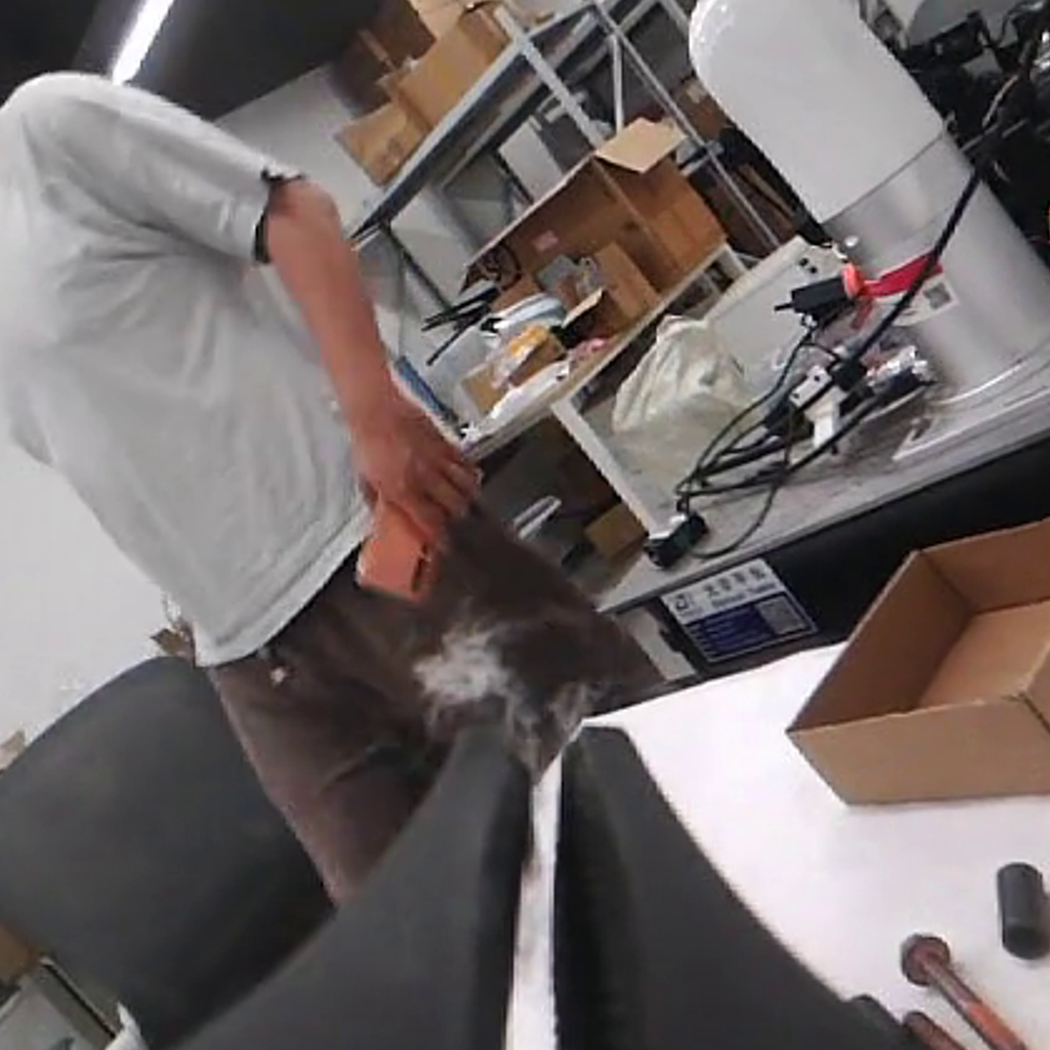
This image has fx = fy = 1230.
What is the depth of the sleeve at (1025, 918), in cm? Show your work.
Actual span ≈ 3.8 cm
Edges: (1019, 862), (1031, 961)
Apparent span = √((1031 − 1019)² + (961 − 862)²) = 100 px
Depth = focal length × actual span ÷ apparent span = 1230 × 3.8 ÷ 100 = 46.7 cm
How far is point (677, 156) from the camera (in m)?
4.439
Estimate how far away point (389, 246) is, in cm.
515.2
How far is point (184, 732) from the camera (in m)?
1.799
